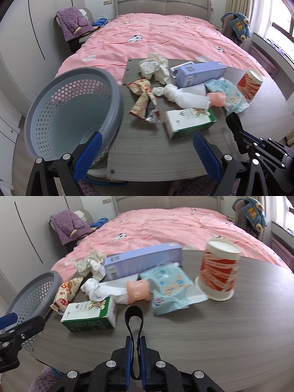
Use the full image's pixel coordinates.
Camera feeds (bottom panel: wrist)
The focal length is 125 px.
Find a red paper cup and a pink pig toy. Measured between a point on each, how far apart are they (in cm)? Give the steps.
Red paper cup: pixel (219, 273), depth: about 13.7 cm
Pink pig toy: pixel (137, 290), depth: about 15.8 cm
Offset across the image: about 11.3 cm
Depth offset = 15.8 - 13.7 = 2.1 cm
Straight-line distance = sqrt(offset across the image^2 + depth offset^2) = sqrt(11.3^2 + 2.1^2) = 11.5 cm
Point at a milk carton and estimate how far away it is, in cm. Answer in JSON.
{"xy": [88, 314], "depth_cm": 15.7}
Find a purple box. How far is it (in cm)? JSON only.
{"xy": [143, 259], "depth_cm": 20.9}
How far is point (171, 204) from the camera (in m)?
1.454
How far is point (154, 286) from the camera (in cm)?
18.3
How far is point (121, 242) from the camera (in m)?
0.565
